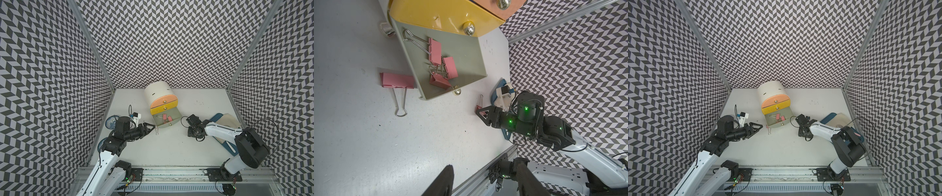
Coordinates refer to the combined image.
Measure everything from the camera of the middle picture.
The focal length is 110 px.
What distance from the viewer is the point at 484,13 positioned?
0.19 meters

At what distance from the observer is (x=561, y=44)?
26.78 inches

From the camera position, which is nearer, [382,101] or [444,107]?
[382,101]

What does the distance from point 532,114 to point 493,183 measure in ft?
1.31

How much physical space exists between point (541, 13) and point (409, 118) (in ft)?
2.71

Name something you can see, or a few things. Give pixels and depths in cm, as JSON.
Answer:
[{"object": "bottom drawer", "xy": [466, 51], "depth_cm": 31.9}]

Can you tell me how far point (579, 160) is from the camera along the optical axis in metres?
0.30

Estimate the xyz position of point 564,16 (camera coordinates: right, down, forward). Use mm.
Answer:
(495, -490, 647)

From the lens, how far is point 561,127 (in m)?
0.28

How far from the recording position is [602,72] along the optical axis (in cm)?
58.2

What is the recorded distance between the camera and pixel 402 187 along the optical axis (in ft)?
0.74

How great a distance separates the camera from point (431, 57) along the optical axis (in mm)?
262

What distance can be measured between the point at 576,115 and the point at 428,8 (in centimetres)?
82.4

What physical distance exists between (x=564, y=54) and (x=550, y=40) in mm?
123

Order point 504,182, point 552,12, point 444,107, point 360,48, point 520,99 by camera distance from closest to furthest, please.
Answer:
point 360,48 < point 520,99 < point 444,107 < point 504,182 < point 552,12

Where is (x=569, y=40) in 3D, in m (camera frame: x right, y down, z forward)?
(0.536, -0.366, 0.660)

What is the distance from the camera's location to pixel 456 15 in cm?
16.8

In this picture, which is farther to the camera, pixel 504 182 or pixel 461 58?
pixel 504 182
